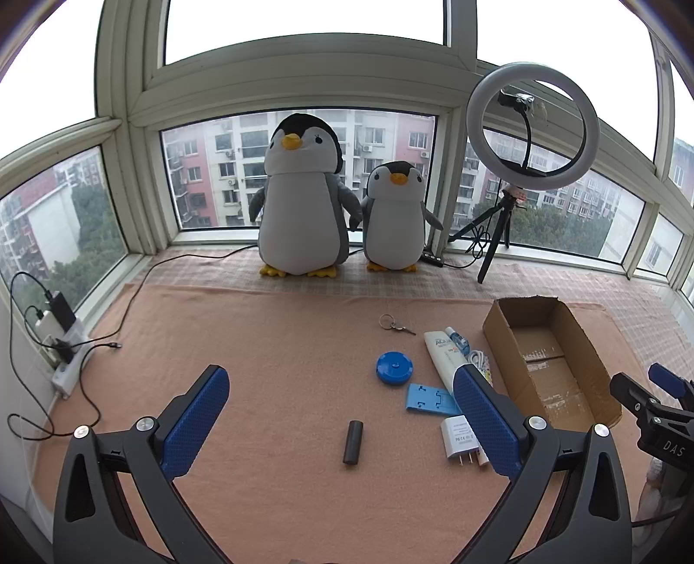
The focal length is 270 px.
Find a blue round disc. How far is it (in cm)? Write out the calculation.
Location: (394, 367)
Edge pixels: (375, 368), (413, 368)
Size in the image = 413 - 375 = 38 px
Physical size ≈ 5.0 cm
Distance from the camera = focal length · physical size / size in the image = 270 · 5.0 / 38 = 35.5 cm
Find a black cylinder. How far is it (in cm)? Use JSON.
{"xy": [354, 442], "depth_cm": 25.2}
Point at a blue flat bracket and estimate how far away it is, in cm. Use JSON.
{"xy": [427, 398], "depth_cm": 30.1}
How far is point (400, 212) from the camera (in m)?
0.455
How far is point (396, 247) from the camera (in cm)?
48.9
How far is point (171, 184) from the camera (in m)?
0.541
